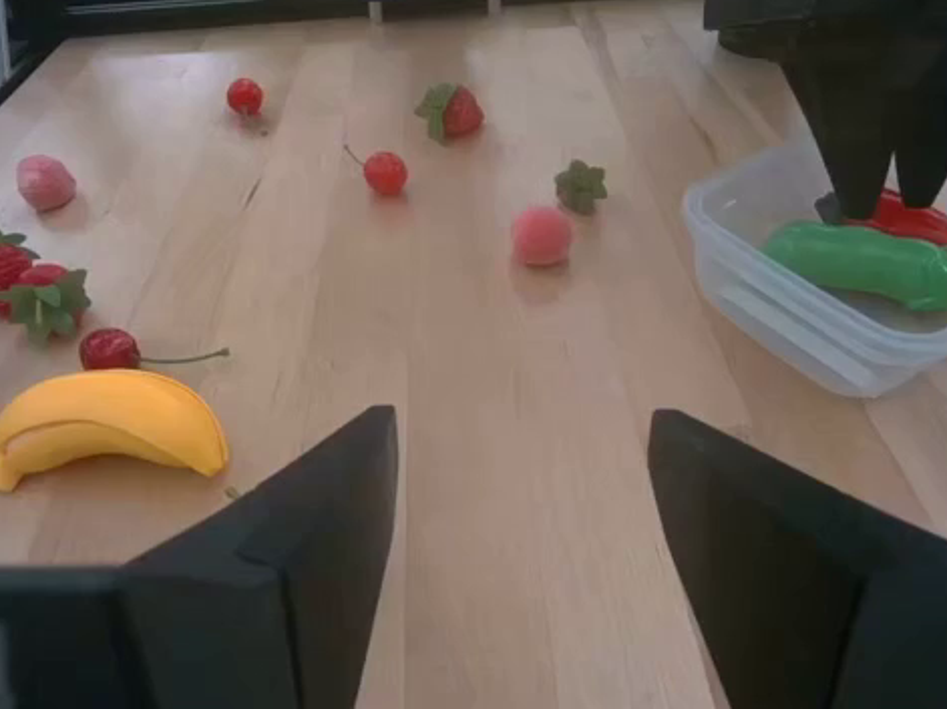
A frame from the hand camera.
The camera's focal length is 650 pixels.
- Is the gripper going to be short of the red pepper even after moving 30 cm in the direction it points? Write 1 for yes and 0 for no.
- 0
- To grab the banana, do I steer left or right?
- Left
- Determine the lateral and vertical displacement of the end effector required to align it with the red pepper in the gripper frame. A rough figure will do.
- 21 cm to the right, 0 cm up
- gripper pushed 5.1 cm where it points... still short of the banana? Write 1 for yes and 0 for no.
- 1
